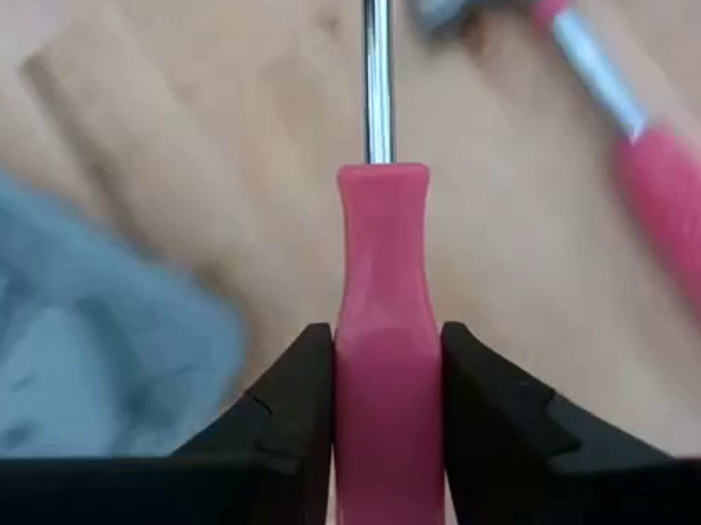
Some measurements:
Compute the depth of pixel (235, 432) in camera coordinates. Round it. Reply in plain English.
Pixel (235, 432) has a depth from the camera of 6 centimetres.
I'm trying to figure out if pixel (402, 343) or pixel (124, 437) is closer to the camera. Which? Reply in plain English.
Of pixel (402, 343) and pixel (124, 437), the one in front from the camera's view is pixel (402, 343).
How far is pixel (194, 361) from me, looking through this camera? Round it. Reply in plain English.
In this image, the depth of pixel (194, 361) is roughly 17 centimetres.
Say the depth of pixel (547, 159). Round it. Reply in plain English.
Along the camera's viewing axis, pixel (547, 159) is 17 centimetres out.
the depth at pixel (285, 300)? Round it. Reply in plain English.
The camera sees pixel (285, 300) at a depth of 18 centimetres.
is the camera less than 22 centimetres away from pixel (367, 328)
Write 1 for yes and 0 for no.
1
